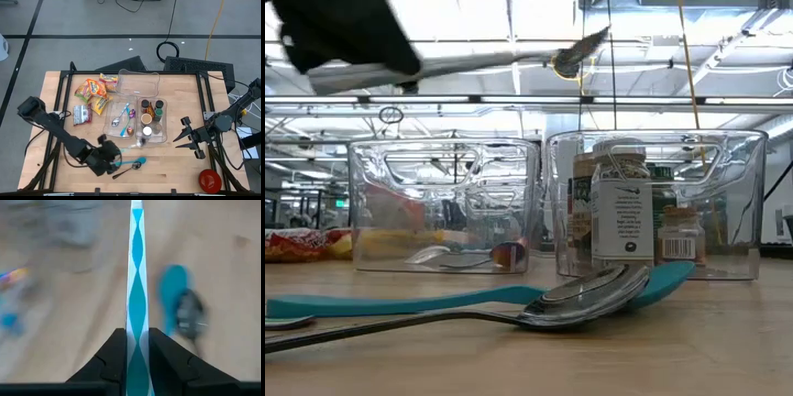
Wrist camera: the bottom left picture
more remote of the long thin utensil seen at (135, 269) and the point at (156, 282) ... The point at (156, 282).
camera range to the point at (118, 312) ... 24.3 cm.
closer to camera (the point at (42, 322) vs the point at (166, 227)) ... The point at (42, 322).
the point at (68, 296) camera depth ... 24.2 cm.
direct distance the point at (42, 322)–the long thin utensil seen at (135, 269) ... 15.4 cm.
